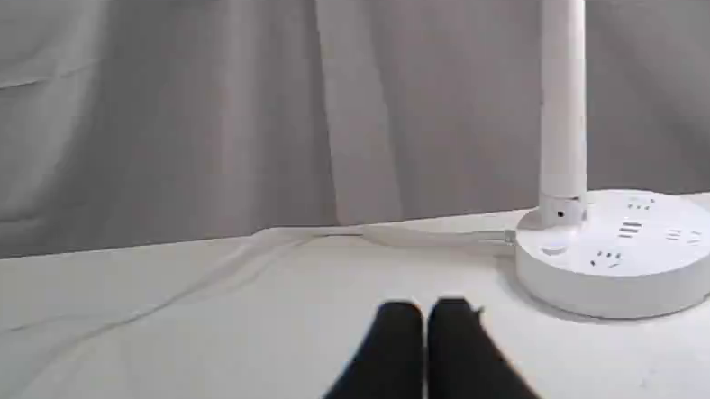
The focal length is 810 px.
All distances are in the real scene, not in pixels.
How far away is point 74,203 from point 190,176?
0.796 feet

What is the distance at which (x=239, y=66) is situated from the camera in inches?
56.99

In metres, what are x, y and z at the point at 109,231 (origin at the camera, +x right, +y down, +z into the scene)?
(-0.467, 0.061, 1.597)

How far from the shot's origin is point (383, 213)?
4.850ft

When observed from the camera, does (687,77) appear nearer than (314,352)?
No

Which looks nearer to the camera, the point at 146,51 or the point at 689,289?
the point at 689,289

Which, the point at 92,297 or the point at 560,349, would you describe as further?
the point at 92,297

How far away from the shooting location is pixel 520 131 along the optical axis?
140.0 centimetres

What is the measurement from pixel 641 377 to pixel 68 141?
1303mm

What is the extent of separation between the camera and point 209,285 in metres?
0.663

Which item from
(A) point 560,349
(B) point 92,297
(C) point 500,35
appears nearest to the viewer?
(A) point 560,349

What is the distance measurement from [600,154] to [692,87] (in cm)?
20.1

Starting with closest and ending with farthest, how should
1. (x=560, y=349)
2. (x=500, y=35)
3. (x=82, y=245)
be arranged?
(x=560, y=349) < (x=500, y=35) < (x=82, y=245)

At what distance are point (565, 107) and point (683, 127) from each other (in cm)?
100.4

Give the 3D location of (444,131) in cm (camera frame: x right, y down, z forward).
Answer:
(15.8, -11.9, 142.0)

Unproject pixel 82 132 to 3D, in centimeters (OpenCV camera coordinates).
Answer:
(-50.0, -12.4, 153.7)

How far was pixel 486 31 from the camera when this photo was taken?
137.2cm

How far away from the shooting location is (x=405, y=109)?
142.1 cm

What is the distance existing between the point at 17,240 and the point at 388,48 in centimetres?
82.7

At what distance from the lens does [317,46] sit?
1.416 metres

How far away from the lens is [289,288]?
0.639 metres

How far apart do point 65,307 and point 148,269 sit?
72 millimetres

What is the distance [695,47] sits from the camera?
140.6 centimetres
